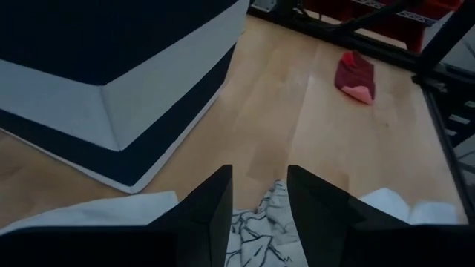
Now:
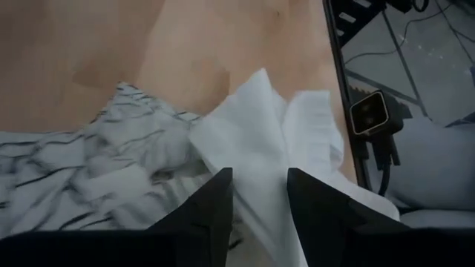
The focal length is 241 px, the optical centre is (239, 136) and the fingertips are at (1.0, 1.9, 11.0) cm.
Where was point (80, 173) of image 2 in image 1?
[273, 241]
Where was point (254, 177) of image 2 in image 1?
out of view
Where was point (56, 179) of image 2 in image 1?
[262, 242]
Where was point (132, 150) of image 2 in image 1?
[294, 230]
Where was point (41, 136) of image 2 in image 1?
[238, 211]
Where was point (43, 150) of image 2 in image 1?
[248, 221]
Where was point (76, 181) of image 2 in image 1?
[273, 245]
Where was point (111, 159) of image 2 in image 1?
[285, 234]
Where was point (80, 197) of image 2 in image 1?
[276, 256]
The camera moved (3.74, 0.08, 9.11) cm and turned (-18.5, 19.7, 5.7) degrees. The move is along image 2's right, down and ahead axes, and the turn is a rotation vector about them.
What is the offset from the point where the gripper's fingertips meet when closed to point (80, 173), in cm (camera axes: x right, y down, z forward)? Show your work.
Match in image 1: (273, 241)
Lens distortion: small
Corrected for the turn = (273, 241) rotated by (18.5, -19.7, -5.7) degrees = (195, 158)
Shift in x = 195 - 80 = 115 px
Pixels from centre = 195 - 239 = -44 px
Depth = (focal length * move right - pixels from centre * move ahead) / shift = (241 * 3.74 - (-44) * 9.11) / 115 = (901.34 - (-400.84)) / 115 = 1302.18 / 115 = 11.3 cm
Right of the camera = (x - centre x) * depth / focal length = (80 - 239) * 11.3 / 241 = -7.5 cm
Down from the camera = (y - centre y) * depth / focal length = (173 - 136) * 11.3 / 241 = 1.7 cm
From the fingertips = (right, down, depth) - fingertips = (-7.5, 1.7, 11.3) - (1.0, 1.9, 11.0) = (-8.5, -0.2, 0.3) cm
Is that point where the fingertips would close? no
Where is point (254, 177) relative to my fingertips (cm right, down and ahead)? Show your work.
Match in image 1: out of view, so can't triangulate
Depth by eye ~ 11.6 cm
Right of the camera = (x - centre x) * depth / focal length = (254 - 239) * 11.6 / 241 = 0.7 cm
Down from the camera = (y - centre y) * depth / focal length = (177 - 136) * 11.6 / 241 = 2.0 cm
From the fingertips = (right, down, depth) - fingertips = (0.7, 2.0, 11.6) - (1.0, 1.9, 11.0) = (-0.3, 0.1, 0.6) cm
Is that point where the fingertips would close? maybe
